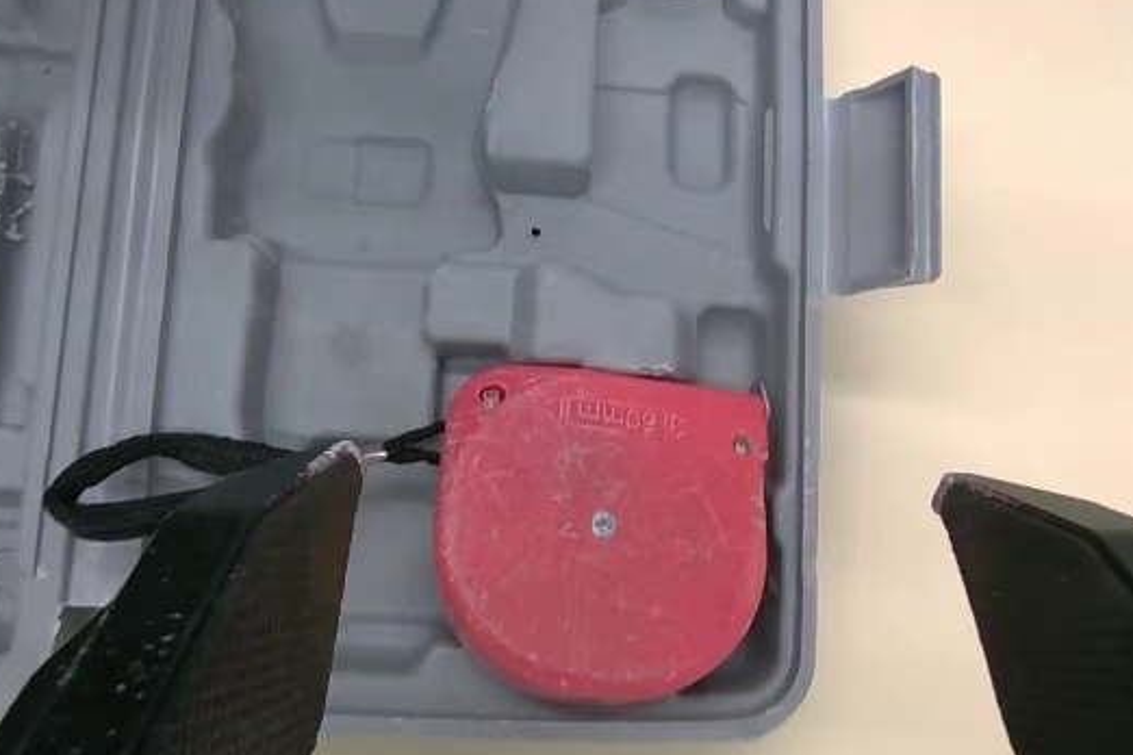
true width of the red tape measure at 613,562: 2.3 in
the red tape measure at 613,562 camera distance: 5.7 in
